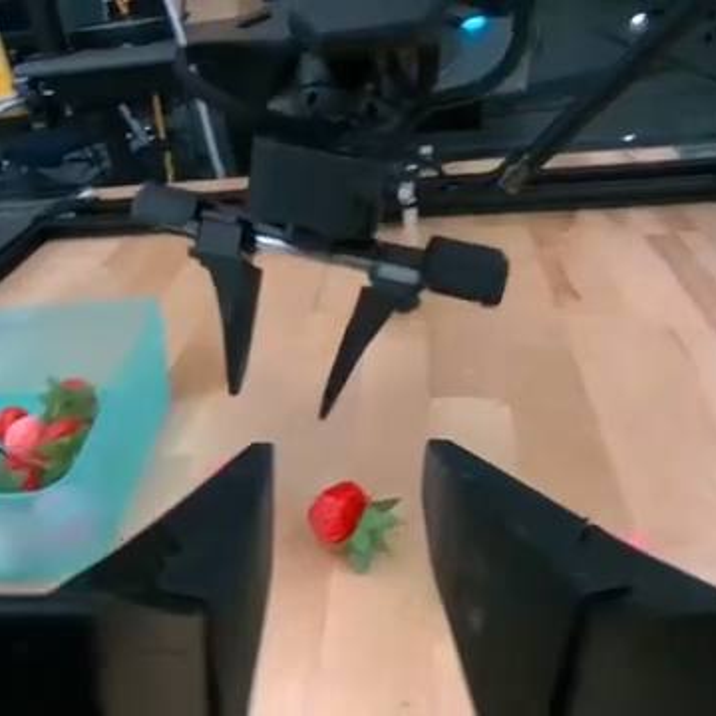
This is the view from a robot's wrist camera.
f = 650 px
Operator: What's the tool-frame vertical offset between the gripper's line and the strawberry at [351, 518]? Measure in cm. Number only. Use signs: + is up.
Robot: -11.8
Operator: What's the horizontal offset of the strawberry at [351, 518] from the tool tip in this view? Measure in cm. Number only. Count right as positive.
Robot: +1.9
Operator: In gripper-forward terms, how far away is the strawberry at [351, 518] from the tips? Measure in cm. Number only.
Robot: 16.8
